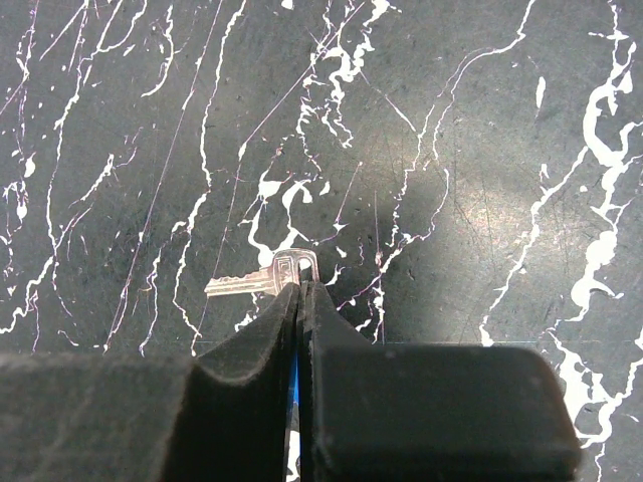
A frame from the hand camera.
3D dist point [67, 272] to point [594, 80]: 23.7 centimeters
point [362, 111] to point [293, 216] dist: 5.0 centimeters
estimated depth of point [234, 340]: 8.7 centimeters
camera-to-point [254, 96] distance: 16.3 centimeters
